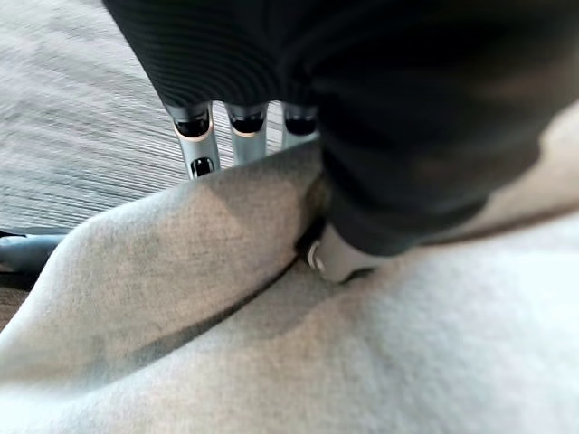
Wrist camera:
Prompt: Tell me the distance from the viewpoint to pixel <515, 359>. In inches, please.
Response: Roughly 4.0 inches from the viewpoint.

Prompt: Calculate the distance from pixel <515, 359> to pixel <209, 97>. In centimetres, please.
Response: roughly 13.8 centimetres

